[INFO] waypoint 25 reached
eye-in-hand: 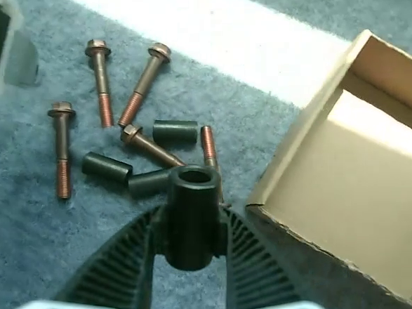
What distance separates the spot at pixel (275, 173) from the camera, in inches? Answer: 8.0
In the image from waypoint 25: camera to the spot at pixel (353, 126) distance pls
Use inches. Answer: 10.6
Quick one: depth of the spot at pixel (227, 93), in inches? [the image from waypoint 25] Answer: 10.6
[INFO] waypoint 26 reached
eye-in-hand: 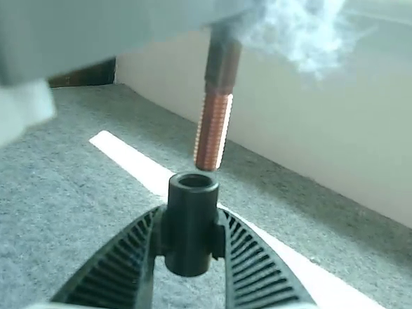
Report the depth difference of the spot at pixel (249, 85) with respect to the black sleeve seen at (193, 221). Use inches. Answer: 16.6
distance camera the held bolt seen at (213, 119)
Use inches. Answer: 4.0
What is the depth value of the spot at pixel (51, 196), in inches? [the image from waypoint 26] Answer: 13.9
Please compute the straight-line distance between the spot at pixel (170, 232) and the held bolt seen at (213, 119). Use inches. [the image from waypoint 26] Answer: 1.8
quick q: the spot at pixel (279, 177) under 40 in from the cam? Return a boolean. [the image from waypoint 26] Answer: true
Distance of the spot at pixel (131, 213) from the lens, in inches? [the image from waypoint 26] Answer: 13.8
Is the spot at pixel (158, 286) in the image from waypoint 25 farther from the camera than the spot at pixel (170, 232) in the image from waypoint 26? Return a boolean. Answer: true
